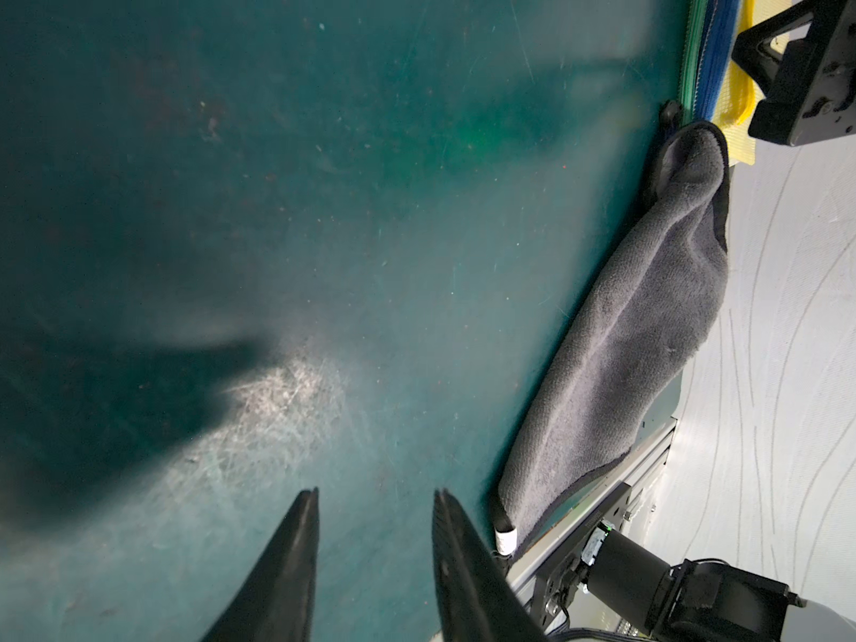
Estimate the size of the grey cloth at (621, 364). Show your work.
Actual span ≈ 29.1 cm
Endpoints: (532, 539), (726, 158)
Span in pixels = √((726 − 532)² + (539 − 158)²) = 428 px
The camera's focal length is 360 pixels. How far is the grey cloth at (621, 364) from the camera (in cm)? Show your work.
Distance from the camera = focal length × actual span ÷ span in pixels = 360 × 29.1 ÷ 428 = 24.5 cm
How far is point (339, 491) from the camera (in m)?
0.15
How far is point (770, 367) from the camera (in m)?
0.47
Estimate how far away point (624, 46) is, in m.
0.21
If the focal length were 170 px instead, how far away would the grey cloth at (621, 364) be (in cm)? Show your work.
Distance from the camera = focal length × actual span ÷ span in pixels = 170 × 29.1 ÷ 428 = 11.6 cm
